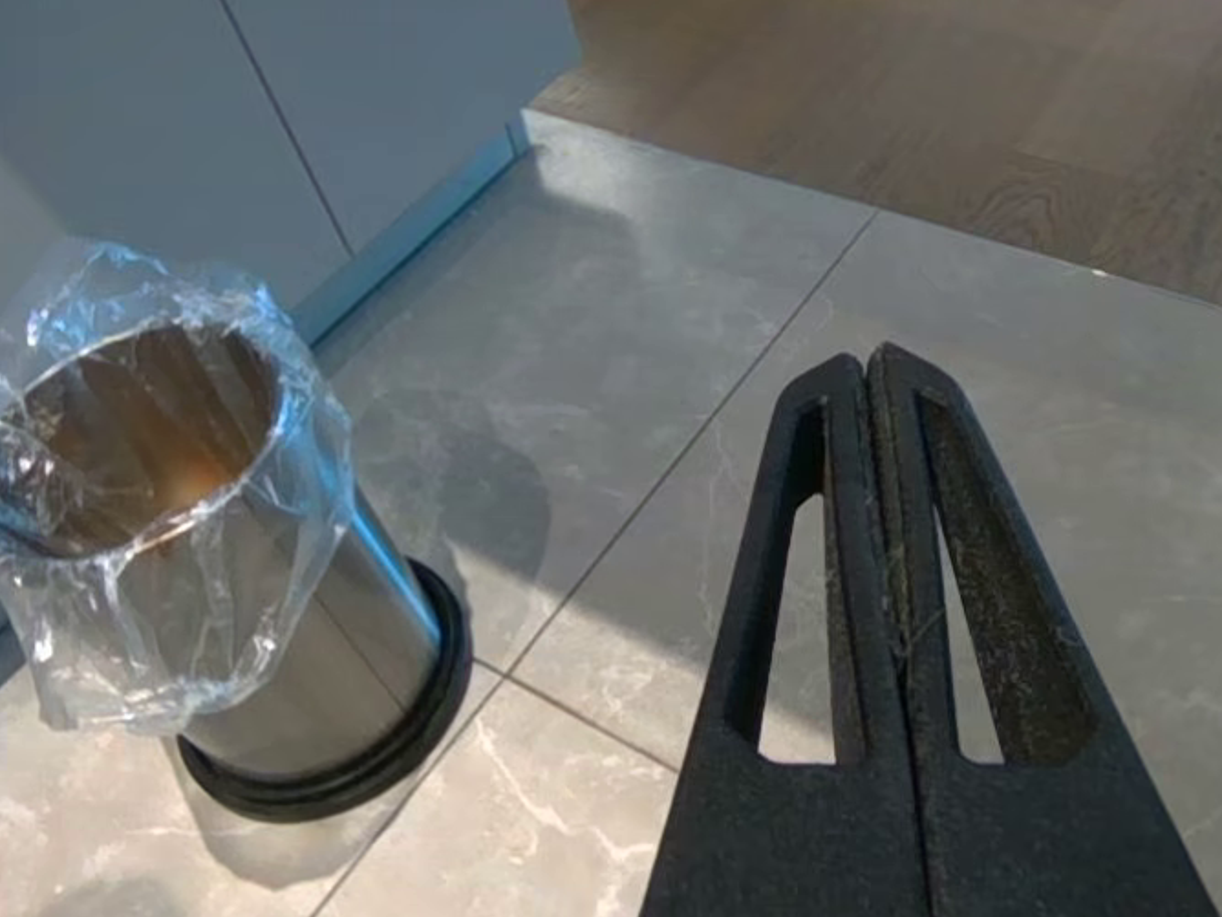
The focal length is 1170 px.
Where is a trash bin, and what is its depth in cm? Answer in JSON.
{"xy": [235, 628], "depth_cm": 64.6}
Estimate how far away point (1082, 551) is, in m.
0.869
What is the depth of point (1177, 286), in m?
1.031
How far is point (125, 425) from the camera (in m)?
0.741
